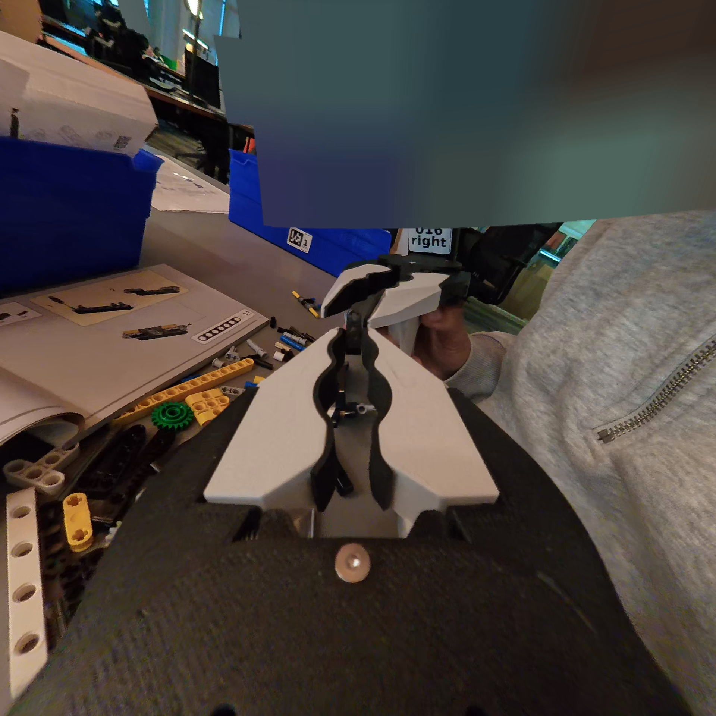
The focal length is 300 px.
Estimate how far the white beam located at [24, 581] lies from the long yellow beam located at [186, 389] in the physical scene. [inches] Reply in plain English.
About 4.4 in apart.

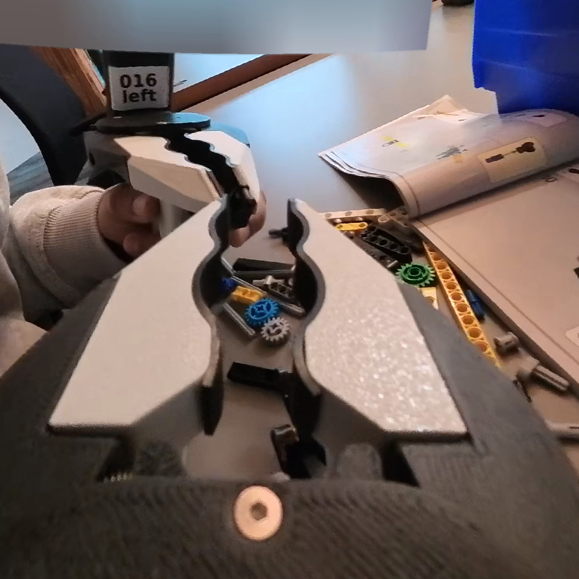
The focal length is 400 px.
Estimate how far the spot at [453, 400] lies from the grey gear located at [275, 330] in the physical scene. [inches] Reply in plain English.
About 6.7 in apart.

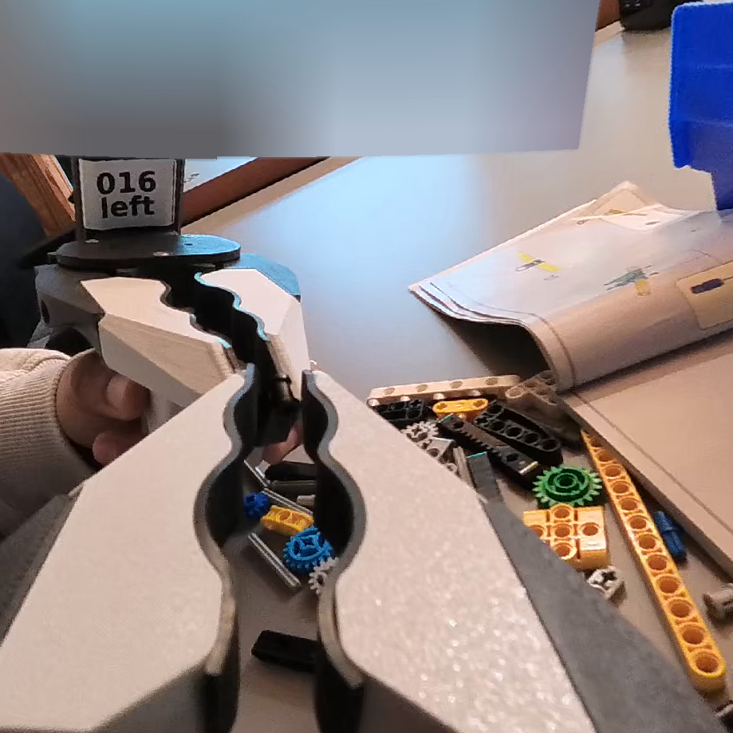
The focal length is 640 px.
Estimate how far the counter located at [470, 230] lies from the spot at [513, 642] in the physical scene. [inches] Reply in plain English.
About 16.1 in apart.

